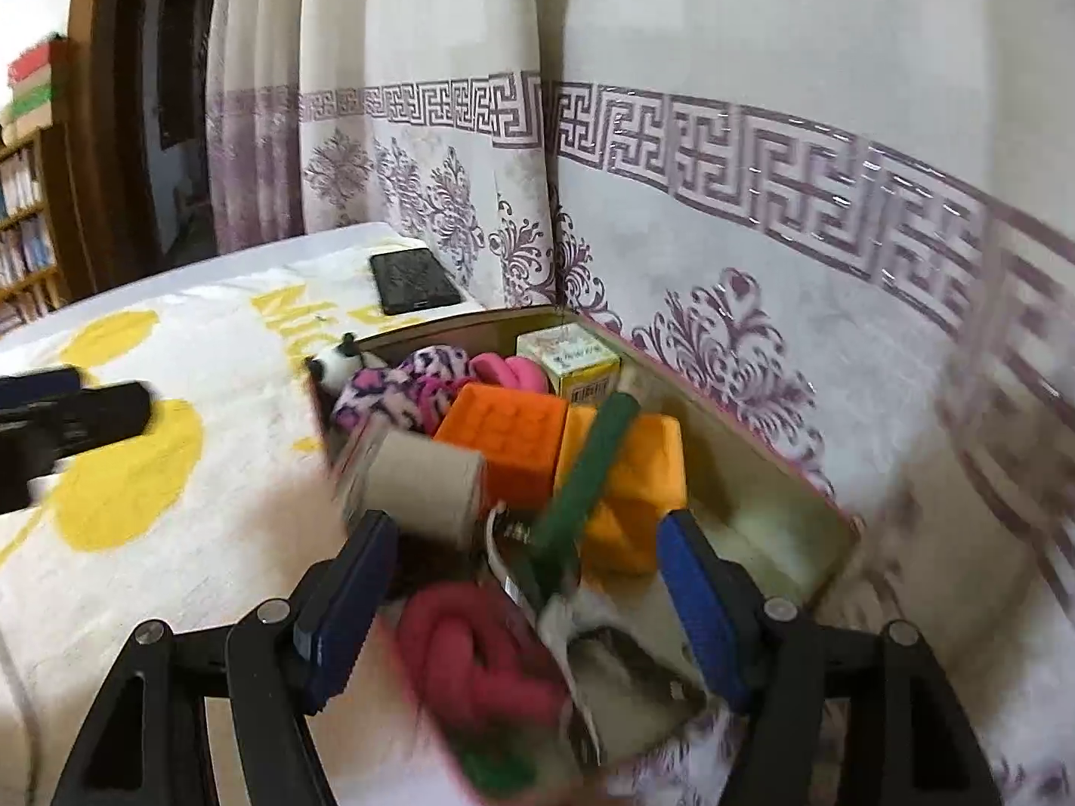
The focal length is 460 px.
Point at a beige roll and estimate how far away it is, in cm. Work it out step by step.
Location: (423, 482)
Edges: (410, 533), (438, 443)
Span in the image = sqrt((438 - 410)^2 + (533 - 443)^2) = 94 px
Real span ≈ 3.5 cm
Depth = focal length * real span / span in the image = 460 * 3.5 / 94 = 17.1 cm
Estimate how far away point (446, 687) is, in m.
0.13
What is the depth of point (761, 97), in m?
0.13
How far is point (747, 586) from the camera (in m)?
0.08
